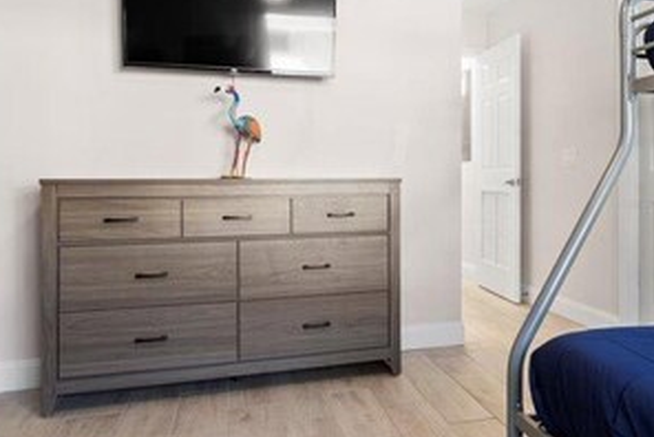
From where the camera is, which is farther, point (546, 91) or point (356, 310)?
point (546, 91)

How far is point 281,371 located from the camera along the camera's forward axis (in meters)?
2.95

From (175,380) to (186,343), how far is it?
0.53 feet

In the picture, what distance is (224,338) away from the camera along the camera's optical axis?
2730 millimetres

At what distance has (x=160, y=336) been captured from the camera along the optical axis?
8.82 feet

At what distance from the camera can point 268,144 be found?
3120mm

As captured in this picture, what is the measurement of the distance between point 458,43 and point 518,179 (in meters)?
1.37

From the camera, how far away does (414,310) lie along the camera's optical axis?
3293mm

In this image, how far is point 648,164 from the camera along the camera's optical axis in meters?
3.05

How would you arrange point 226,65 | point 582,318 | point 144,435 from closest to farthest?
1. point 144,435
2. point 226,65
3. point 582,318

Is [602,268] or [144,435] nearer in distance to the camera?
[144,435]

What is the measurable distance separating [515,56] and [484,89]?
60cm

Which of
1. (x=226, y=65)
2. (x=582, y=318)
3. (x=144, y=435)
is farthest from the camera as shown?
(x=582, y=318)

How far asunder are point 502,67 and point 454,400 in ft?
9.50

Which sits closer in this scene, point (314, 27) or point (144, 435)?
point (144, 435)

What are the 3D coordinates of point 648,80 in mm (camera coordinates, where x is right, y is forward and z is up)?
(933, 1506, 399)

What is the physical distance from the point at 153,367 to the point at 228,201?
76cm

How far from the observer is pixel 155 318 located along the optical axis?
8.79 feet

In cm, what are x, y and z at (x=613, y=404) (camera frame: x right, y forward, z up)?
(60, 115, -39)

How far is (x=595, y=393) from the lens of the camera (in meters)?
1.21

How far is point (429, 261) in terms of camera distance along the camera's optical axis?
3297 millimetres

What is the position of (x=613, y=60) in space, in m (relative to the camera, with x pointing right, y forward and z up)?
(1.69, 3.10, 0.93)

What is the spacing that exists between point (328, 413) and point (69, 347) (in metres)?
1.10
